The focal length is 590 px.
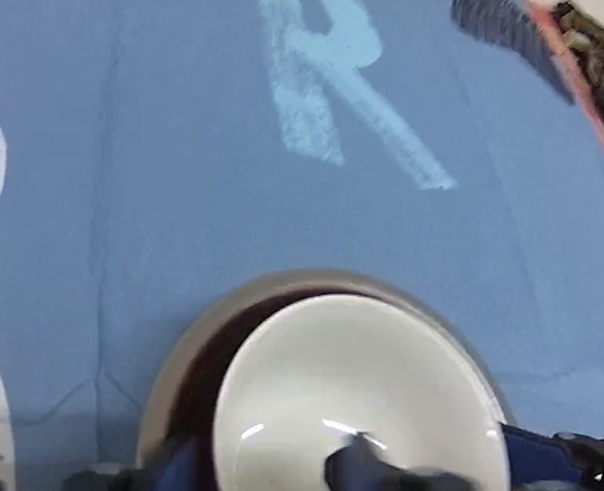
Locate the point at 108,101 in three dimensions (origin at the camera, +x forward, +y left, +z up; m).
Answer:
(0.254, 0.088, 0.067)

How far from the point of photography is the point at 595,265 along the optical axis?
0.386 meters

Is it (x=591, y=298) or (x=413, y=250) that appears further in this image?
(x=591, y=298)

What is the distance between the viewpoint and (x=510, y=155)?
399 mm

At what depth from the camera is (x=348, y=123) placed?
324mm

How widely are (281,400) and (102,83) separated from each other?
0.558 feet

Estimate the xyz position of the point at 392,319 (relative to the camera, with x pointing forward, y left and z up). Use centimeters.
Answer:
(18.5, -2.9, -2.4)

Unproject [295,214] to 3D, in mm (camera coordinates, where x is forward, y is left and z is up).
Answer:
(271, 3, 14)

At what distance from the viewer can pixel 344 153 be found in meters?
0.310

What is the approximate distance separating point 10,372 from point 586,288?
0.347 m

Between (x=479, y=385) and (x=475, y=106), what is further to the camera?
(x=475, y=106)

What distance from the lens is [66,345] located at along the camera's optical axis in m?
0.191

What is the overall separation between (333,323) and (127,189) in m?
0.109

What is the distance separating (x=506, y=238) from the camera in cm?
34.4

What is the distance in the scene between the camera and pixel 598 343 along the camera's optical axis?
1.121 ft

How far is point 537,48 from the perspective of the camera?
0.548 metres

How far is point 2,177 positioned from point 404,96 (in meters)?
0.252

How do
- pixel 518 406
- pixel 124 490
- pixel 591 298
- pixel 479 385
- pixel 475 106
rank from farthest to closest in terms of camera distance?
1. pixel 475 106
2. pixel 591 298
3. pixel 518 406
4. pixel 479 385
5. pixel 124 490

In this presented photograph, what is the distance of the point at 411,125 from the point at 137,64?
0.555 feet

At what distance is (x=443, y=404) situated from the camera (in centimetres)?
18.6

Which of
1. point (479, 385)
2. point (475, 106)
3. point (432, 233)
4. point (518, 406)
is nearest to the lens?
point (479, 385)

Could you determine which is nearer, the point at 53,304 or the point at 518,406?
the point at 53,304

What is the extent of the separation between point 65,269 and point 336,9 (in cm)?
27.7
